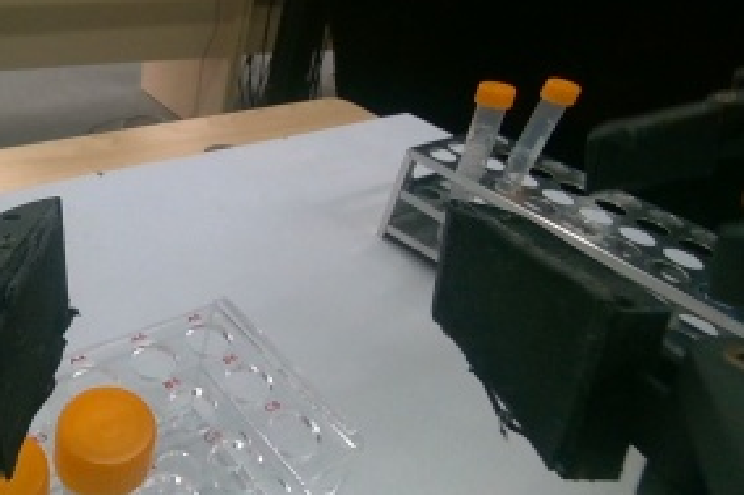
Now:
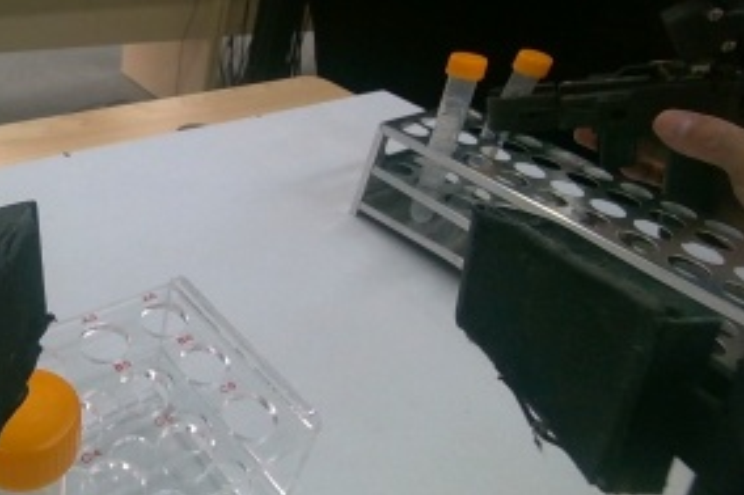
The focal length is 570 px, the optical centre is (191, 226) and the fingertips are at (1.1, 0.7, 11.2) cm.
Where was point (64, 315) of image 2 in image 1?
[115, 333]
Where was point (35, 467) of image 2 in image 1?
[116, 477]
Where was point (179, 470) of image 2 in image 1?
[225, 484]
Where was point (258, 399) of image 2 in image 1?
[301, 418]
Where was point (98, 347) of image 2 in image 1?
[147, 364]
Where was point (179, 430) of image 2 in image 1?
[227, 446]
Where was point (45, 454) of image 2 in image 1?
[127, 465]
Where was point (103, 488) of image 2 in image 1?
out of view
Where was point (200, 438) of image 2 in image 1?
[247, 454]
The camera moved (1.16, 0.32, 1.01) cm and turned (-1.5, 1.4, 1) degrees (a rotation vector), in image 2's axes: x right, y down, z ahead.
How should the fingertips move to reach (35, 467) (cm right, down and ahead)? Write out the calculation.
Match in image 1: (116, 477)
Lens distortion: small
With the camera's turn undone = (116, 477) rotated by (1.5, -1.4, -1) degrees = (107, 462)
Shift in x = 107 - 35 = 72 px
Pixels from centre = 107 - 191 = -84 px
Depth = (focal length × move right - pixels from centre × move ahead) / shift = (570 × 1.16 - (-84) × 1.01) / 72 = (661.2 - (-84.84)) / 72 = 746.04 / 72 = 10.4 cm
Right of the camera = (x - centre x) × depth / focal length = (35 - 191) × 10.4 / 570 = -2.8 cm
Down from the camera = (y - centre y) × depth / focal length = (467 - 226) × 10.4 / 570 = 4.4 cm
From the fingertips = (right, down, depth) - fingertips = (-2.8, 4.4, 10.4) - (1.1, 0.7, 11.2) = (-3.9, 3.7, -0.8) cm
Between the fingers? no
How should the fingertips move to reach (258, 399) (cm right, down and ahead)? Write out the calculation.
Match in image 1: (301, 418)
Lens distortion: small
With the camera's turn undone = (301, 418) rotated by (1.5, -1.4, -1) degrees = (289, 399)
Shift in x = 289 - 258 = 31 px
Pixels from centre = 289 - 191 = 98 px
Depth = (focal length × move right - pixels from centre × move ahead) / shift = (570 × 1.16 - 98 × 1.01) / 31 = (661.2 - 98.98) / 31 = 562.22 / 31 = 18.1 cm
Right of the camera = (x - centre x) × depth / focal length = (258 - 191) × 18.1 / 570 = 2.1 cm
Down from the camera = (y - centre y) × depth / focal length = (399 - 226) × 18.1 / 570 = 5.5 cm
From the fingertips = (right, down, depth) - fingertips = (2.1, 5.5, 18.1) - (1.1, 0.7, 11.2) = (1.0, 4.8, 6.9) cm
Between the fingers? no
